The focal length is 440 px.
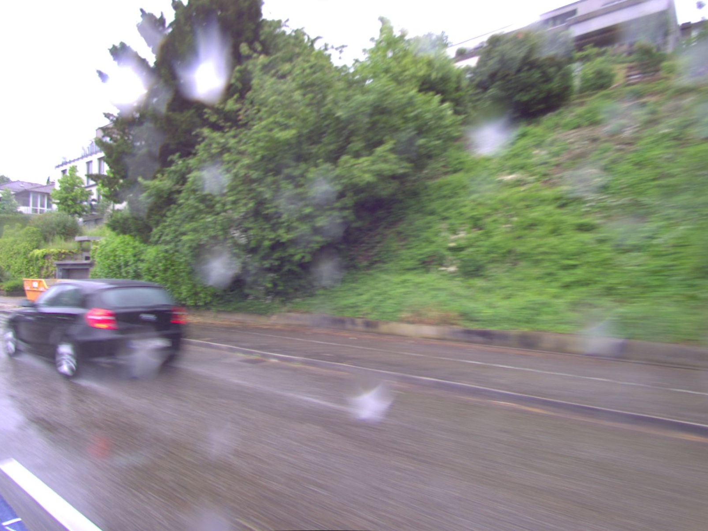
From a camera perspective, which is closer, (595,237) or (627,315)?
(627,315)

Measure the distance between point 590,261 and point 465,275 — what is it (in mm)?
2851

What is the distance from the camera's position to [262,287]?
12.6 m

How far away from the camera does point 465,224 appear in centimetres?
1371

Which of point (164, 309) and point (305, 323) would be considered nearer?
point (164, 309)

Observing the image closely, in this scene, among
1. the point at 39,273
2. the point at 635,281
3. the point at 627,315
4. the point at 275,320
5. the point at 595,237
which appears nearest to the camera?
the point at 627,315

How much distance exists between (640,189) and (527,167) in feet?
12.2

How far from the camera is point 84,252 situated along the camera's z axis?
30.3 m

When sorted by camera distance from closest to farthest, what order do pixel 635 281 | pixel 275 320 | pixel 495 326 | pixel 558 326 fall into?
pixel 558 326, pixel 495 326, pixel 635 281, pixel 275 320

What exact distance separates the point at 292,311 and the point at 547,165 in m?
9.59

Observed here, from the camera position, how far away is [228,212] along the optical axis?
12.5 metres

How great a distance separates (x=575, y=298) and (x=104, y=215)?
36.7 meters

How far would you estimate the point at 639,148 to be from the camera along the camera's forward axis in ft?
44.0

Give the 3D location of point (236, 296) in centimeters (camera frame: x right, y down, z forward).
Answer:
(-355, 91, 1308)

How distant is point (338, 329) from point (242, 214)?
367 centimetres

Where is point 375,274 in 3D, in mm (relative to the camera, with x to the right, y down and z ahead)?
(628, 255, 13157)

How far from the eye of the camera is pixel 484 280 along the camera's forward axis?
1144 centimetres

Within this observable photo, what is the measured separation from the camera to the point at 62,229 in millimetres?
31010

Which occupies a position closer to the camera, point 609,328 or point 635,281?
point 609,328

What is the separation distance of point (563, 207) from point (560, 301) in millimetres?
5006

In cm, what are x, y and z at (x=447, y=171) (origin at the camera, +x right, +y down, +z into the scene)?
(373, -366, 1803)

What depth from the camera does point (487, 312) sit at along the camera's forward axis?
30.2ft

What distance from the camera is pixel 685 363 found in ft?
22.9
